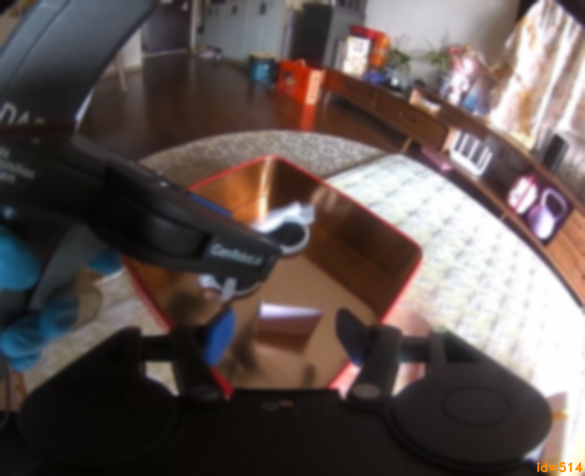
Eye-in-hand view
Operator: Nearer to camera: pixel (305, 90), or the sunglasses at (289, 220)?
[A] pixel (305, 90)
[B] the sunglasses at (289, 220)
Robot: B
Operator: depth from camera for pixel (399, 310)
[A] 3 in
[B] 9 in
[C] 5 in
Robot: B
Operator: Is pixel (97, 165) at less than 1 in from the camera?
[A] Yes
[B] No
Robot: B
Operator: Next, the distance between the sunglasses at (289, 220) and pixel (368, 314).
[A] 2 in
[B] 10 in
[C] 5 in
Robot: C
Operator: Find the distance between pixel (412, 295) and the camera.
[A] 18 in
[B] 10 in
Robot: B
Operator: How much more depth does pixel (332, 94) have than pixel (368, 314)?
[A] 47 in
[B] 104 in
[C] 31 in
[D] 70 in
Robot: D
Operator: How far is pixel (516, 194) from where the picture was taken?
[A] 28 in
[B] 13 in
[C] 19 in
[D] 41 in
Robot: D
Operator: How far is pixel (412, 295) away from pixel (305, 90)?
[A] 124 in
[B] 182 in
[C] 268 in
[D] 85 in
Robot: D
